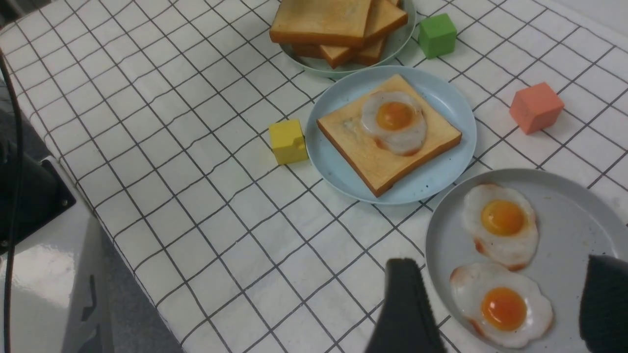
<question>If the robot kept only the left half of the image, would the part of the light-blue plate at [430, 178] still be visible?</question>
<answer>no</answer>
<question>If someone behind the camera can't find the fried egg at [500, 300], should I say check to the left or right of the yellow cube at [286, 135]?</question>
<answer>right</answer>
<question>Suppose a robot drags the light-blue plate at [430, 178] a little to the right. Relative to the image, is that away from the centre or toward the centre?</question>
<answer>away from the centre</answer>
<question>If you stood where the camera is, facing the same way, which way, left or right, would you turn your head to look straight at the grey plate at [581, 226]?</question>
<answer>right</answer>
